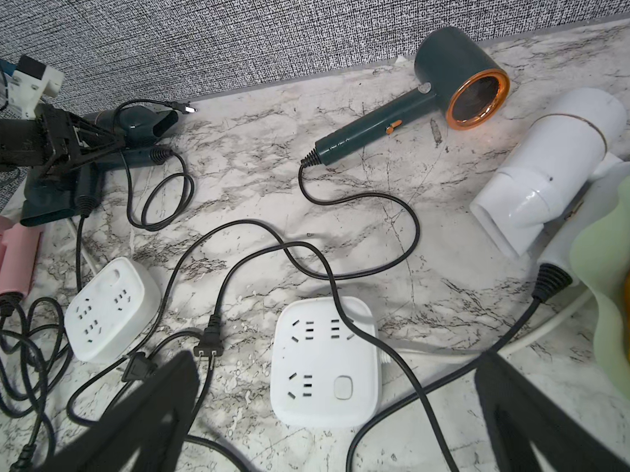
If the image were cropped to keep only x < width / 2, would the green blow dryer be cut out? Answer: yes
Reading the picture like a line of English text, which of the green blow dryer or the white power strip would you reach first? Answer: the white power strip
